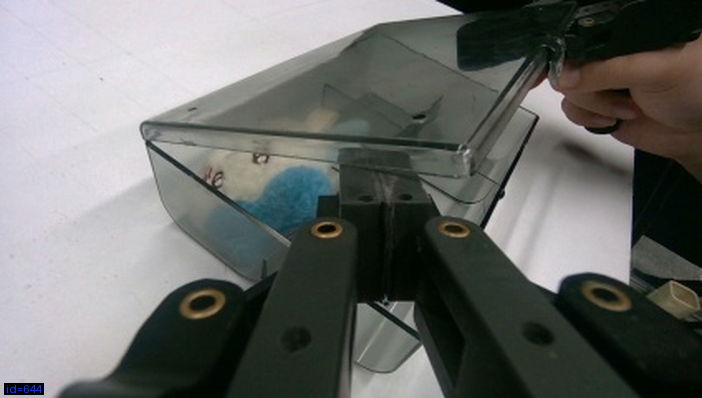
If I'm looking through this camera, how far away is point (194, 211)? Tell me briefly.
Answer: Estimated at 14.4 centimeters.
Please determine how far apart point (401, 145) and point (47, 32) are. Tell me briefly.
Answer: roughly 27.8 centimeters
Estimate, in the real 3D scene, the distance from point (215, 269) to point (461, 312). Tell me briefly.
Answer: roughly 12.3 centimeters
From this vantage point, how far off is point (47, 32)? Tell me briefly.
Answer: About 24.1 centimeters from the camera.
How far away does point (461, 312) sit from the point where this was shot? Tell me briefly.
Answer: Point (461, 312) sits about 6.2 centimeters away.
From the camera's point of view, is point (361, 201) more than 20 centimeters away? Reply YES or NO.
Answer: NO.
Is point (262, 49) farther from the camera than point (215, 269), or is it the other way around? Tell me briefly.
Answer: That would be point (262, 49).
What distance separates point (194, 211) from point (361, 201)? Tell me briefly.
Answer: ~8.8 centimeters
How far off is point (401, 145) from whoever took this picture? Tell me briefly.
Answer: Maybe 9.8 centimeters.
